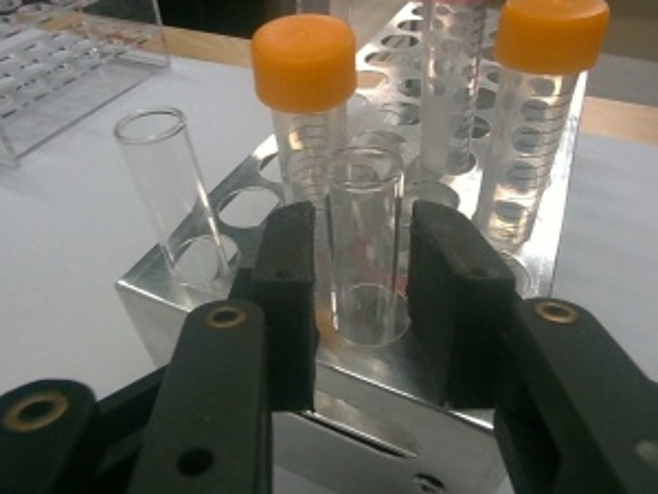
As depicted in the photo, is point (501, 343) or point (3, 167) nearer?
point (501, 343)

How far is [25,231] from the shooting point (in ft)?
0.808

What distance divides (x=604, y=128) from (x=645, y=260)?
16.3 cm

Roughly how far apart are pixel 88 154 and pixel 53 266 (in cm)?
9.8

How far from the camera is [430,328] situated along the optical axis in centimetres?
8.7

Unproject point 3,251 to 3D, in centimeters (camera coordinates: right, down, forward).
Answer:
(-16.2, 0.2, 23.6)

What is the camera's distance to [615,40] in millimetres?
1246

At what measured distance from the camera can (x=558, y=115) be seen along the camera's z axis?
0.107m

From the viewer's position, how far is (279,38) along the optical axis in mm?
92

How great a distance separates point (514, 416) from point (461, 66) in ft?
0.307

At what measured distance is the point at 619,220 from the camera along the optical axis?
249 millimetres

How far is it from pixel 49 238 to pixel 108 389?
10.4 cm

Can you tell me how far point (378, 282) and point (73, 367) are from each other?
5.96 inches

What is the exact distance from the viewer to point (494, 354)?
0.078 meters

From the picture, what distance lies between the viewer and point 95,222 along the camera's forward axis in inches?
9.86

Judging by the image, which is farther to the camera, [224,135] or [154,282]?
[224,135]

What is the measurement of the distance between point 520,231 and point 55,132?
0.993 ft

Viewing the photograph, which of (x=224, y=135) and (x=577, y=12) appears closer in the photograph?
(x=577, y=12)

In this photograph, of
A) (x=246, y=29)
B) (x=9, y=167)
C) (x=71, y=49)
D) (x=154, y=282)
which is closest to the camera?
(x=154, y=282)

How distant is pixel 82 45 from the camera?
32.4 centimetres

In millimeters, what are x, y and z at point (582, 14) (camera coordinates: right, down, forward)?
(49, -45, 92)

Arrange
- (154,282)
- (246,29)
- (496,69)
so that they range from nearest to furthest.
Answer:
1. (154,282)
2. (496,69)
3. (246,29)

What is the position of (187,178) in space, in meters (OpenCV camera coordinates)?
(-0.032, -0.015, 0.108)
